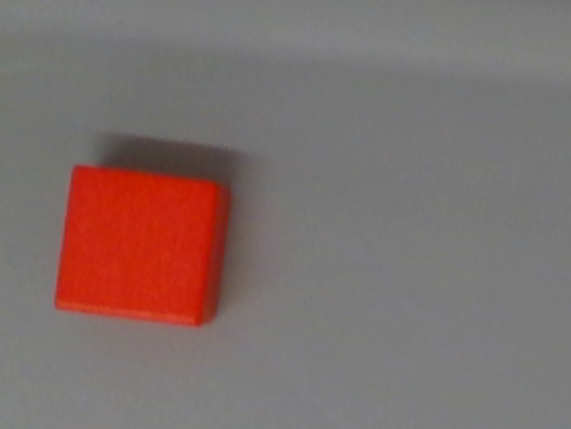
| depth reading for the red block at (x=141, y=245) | 39 cm |
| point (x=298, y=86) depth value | 41 cm |
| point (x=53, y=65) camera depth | 42 cm |
